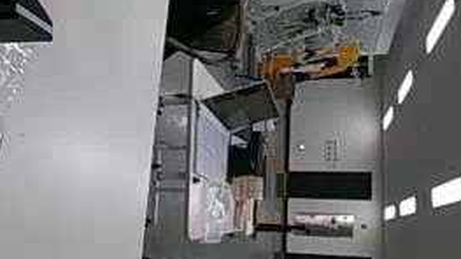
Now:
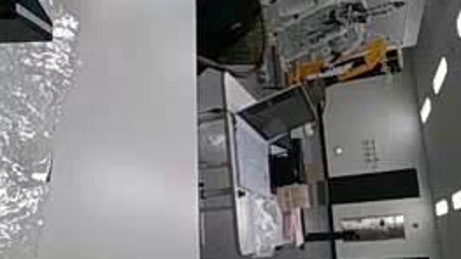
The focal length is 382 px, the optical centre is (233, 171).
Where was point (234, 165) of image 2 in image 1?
[192, 151]
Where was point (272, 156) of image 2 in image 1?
[232, 146]
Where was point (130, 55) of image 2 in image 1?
[95, 37]
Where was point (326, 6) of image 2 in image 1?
[307, 2]
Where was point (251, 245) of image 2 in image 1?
[200, 231]
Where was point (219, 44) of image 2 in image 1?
[192, 29]
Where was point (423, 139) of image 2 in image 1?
[382, 145]
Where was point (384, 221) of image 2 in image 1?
[335, 219]
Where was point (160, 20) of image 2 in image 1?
[131, 4]
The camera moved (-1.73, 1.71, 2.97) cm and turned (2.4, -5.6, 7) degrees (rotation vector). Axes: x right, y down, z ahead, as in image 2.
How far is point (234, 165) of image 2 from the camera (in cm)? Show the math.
Match in image 1: (192, 151)
Lens distortion: small
Without the rotation = (192, 151) rotated by (-2.4, 5.6, -7) degrees = (228, 170)
Parallax in x = 228 - 234 = -6 px, too small to triangulate
Estimated depth ≈ 119.4 cm
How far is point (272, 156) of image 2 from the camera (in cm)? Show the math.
Match in image 1: (232, 146)
Lens distortion: small
Without the rotation = (232, 146) rotated by (-2.4, 5.6, -7) degrees = (267, 160)
Parallax in x = 267 - 272 = -5 px, too small to triangulate
Estimated depth ≈ 161.0 cm
